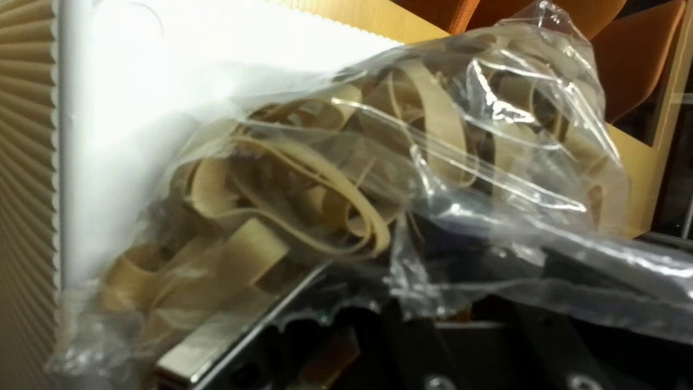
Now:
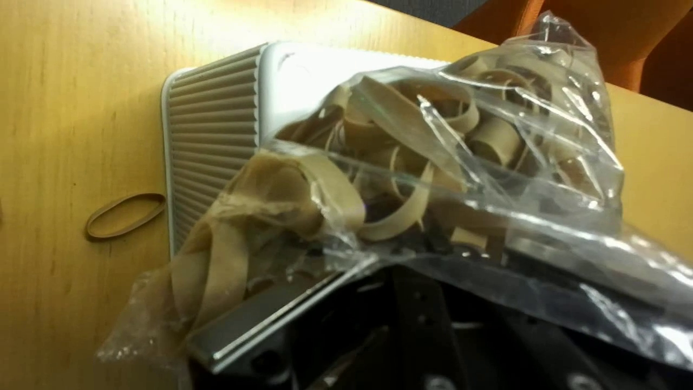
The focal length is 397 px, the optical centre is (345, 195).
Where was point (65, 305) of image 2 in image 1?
out of view
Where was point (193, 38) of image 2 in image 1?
out of view
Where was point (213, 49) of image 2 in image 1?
out of view
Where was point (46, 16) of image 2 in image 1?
out of view
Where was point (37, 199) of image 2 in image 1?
out of view
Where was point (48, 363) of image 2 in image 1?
out of view
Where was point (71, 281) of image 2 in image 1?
out of view
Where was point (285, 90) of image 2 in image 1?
[102, 34]
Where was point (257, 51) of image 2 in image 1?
out of view
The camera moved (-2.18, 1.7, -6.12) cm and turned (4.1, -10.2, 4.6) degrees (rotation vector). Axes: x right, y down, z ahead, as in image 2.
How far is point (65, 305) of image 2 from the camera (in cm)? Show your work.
Same point in image 1: out of view, so can't triangulate
Estimated depth: about 27.7 cm
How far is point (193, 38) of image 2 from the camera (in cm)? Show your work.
Same point in image 1: out of view, so can't triangulate
Estimated depth: about 30.8 cm
